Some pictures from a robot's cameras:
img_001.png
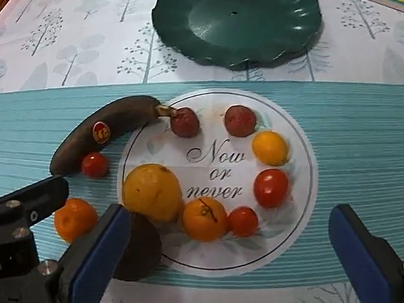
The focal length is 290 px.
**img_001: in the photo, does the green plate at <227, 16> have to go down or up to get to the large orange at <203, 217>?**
down

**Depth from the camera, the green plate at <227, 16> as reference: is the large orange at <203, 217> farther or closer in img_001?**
closer

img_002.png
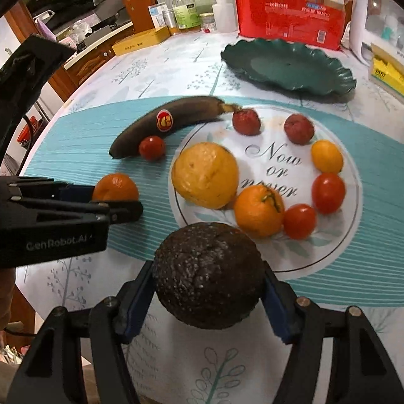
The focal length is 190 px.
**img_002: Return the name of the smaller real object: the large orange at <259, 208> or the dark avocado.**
the large orange

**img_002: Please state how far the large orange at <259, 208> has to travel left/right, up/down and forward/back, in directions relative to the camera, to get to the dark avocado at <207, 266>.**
left: 36 mm, then down: 28 mm, then back: 43 mm

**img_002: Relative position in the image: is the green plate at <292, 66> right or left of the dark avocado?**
right

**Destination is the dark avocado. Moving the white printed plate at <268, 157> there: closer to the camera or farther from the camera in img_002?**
closer

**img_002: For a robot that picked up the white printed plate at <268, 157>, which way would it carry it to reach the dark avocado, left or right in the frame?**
left

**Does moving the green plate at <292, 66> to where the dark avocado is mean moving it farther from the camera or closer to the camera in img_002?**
closer

